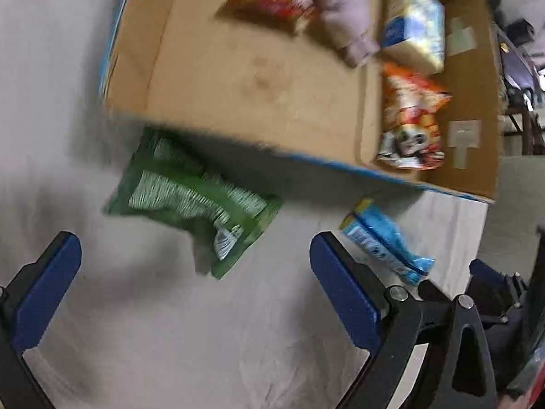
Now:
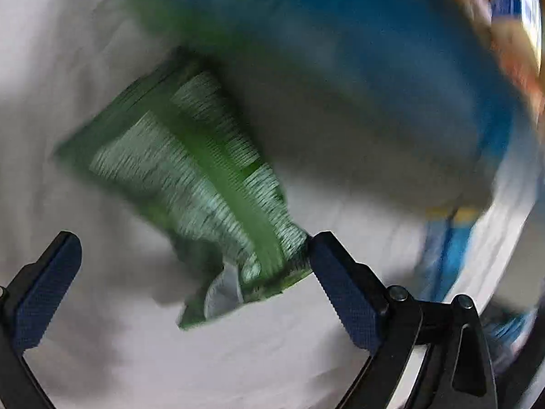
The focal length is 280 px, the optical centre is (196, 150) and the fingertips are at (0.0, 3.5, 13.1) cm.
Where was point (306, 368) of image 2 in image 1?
[288, 333]
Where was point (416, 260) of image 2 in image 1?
[353, 239]
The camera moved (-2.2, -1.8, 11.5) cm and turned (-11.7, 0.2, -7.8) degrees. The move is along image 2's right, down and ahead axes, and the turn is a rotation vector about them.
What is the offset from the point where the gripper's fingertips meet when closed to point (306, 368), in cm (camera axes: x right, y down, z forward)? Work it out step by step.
Match in image 1: (288, 333)
Lens distortion: too large to triangulate
Depth ≈ 15.2 cm
Right of the camera ≈ 8.4 cm
Down from the camera ≈ 16.7 cm
Offset = (right, down, depth) - fingertips = (8.4, 16.7, 15.2) - (0.0, 3.5, 13.1) = (8.4, 13.2, 2.1) cm
If I closed now, would that point be between the fingertips? no
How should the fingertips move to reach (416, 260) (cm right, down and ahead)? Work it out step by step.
Match in image 1: (353, 239)
Lens distortion: too large to triangulate
Depth ≈ 14.3 cm
Right of the camera ≈ 15.9 cm
Down from the camera ≈ 8.0 cm
Offset = (right, down, depth) - fingertips = (15.9, 8.0, 14.3) - (0.0, 3.5, 13.1) = (15.9, 4.5, 1.2) cm
If I closed now, would that point be between the fingertips? no
